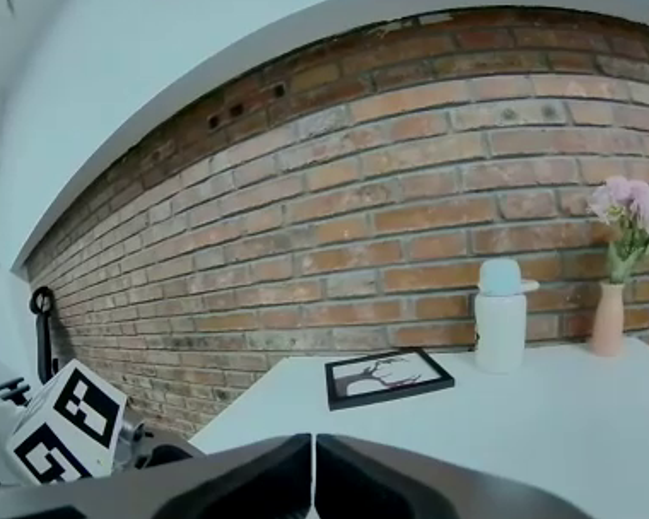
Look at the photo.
[INFO] the surface at 321,453 distance from viewpoint: 0.08 meters
[INFO] sensor-to-surface at 309,91 distance: 0.53 meters
[INFO] the surface at 190,151–the surface at 340,221 distance: 0.47 meters
[INFO] the surface at 327,362 depth: 0.52 meters
[INFO] depth at the surface at 120,263: 0.81 meters
[INFO] the surface at 523,147 range from camera: 0.40 meters
[INFO] excess range of the surface at 190,151 relative to the surface at 340,221: 0.12 meters
